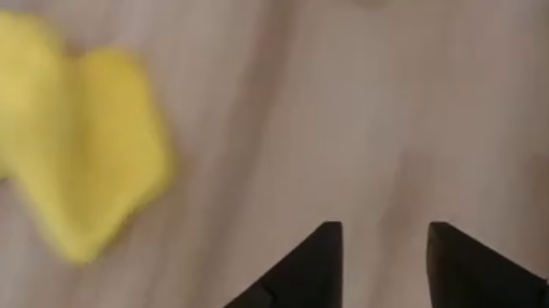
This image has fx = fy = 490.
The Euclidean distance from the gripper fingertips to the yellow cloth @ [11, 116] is 328 millimeters.
